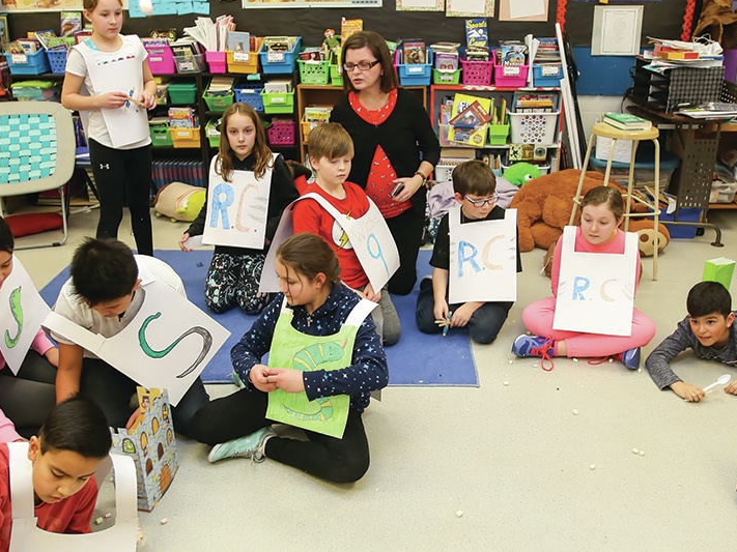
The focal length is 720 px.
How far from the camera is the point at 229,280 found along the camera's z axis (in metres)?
3.65

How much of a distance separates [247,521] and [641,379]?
5.70 feet

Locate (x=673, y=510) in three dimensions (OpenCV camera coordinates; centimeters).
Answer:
(97, 74, 228)

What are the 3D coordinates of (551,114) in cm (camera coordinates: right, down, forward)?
(125, -110, 485)

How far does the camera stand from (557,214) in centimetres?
439

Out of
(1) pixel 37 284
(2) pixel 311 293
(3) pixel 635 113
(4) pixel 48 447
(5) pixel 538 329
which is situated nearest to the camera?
(4) pixel 48 447

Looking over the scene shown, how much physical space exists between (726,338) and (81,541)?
8.55 feet

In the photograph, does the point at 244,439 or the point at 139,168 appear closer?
the point at 244,439

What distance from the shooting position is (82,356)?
2.49 m

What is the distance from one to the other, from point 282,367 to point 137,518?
615 mm

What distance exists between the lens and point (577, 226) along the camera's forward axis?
4.06 m

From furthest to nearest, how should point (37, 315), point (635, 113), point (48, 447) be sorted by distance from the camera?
point (635, 113)
point (37, 315)
point (48, 447)

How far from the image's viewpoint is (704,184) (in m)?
4.50

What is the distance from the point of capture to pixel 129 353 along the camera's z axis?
2.46 metres

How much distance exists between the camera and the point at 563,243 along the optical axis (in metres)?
3.26

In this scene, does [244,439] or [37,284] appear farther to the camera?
[37,284]

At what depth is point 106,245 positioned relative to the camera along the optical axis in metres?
2.22

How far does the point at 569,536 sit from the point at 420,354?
1.22m

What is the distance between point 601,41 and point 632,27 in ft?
0.73

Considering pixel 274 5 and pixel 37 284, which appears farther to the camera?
pixel 274 5

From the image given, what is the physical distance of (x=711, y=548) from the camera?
212 cm

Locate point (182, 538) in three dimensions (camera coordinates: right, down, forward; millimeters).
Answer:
(-556, 789, 2215)

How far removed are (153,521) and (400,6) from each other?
3.91 meters
